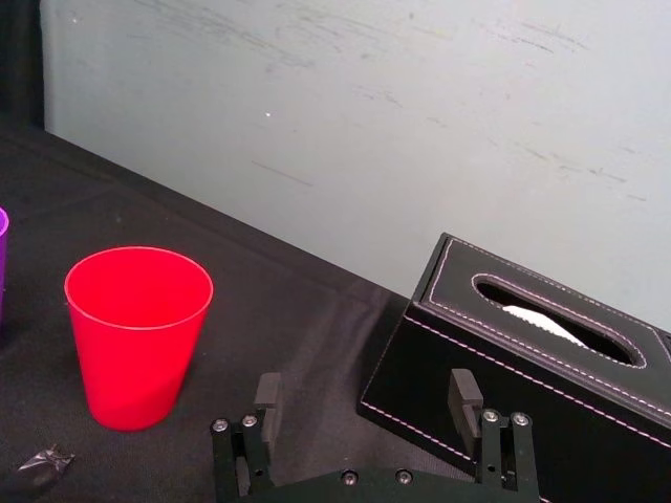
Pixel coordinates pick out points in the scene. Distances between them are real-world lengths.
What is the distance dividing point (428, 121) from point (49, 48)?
0.721 meters

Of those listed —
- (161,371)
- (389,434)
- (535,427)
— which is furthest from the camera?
(389,434)

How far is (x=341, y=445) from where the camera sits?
0.249m

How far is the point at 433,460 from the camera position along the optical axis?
10.29 inches

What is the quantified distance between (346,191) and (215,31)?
0.334m

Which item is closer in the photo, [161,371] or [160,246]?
[161,371]

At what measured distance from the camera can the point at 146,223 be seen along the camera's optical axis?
38.6cm

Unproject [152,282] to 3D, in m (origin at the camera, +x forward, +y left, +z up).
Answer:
(0.228, 0.104, -0.013)

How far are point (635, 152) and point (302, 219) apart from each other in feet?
1.683

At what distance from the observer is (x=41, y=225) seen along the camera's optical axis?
33.6 centimetres

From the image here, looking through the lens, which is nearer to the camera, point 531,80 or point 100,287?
point 100,287

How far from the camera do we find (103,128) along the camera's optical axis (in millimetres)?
805

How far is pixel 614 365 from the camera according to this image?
239 millimetres

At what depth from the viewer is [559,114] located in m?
0.565

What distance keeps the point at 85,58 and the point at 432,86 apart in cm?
63.7

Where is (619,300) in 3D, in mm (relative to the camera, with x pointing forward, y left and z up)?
(635, -433, -65)

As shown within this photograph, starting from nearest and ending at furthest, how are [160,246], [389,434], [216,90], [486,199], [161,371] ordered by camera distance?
1. [161,371]
2. [389,434]
3. [160,246]
4. [486,199]
5. [216,90]

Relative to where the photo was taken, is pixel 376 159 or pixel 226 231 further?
pixel 376 159

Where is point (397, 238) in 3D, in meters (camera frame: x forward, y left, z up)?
(0.706, -0.099, 0.034)

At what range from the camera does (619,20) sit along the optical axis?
0.509 m

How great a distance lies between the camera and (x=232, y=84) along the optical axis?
0.690m

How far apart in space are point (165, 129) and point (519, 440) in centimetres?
79.1

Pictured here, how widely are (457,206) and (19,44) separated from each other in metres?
0.801
